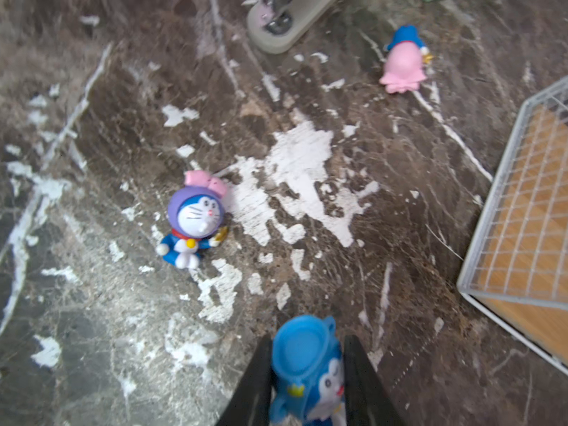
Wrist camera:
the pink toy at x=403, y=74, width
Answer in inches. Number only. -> 1.1
